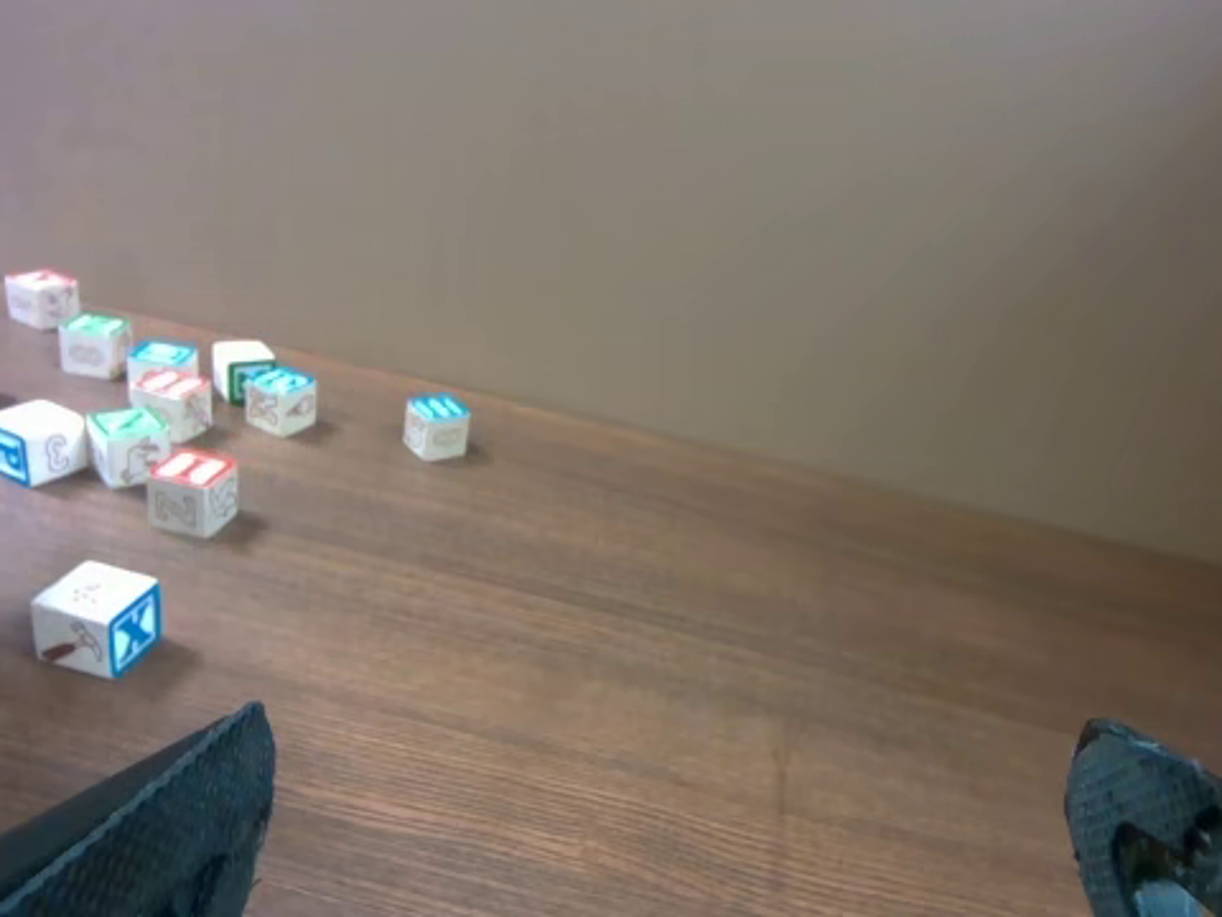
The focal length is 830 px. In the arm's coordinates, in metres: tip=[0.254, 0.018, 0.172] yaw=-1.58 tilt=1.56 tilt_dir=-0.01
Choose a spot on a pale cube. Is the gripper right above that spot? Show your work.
Pale cube: at (100, 610)
Going straight down, the gripper lands: below the picture
Gap right in the picture ≈ -0.182 m
Gap up in the picture ≈ 0.178 m
Picture right, in the arm's axes = (cos(yaw), sin(yaw)) = (cos(-1.58), sin(-1.58)) = (-0.009, -1.000)
Picture up, in the arm's axes = (-sin(yaw), cos(yaw)) = (1.000, -0.009)
Move = gap right · picture right + gap up · picture up = -0.182 · (-0.009, -1.000) + 0.178 · (1.000, -0.009) = (0.180, 0.180) m
Target = tip + move = (0.254, 0.018) + (0.180, 0.180) = (0.434, 0.198) m
Distance to move = √(0.180² + 0.180²) = 0.255 m
Lined up (within 0.02 m)? 0.255 ≥ 0.02, so no
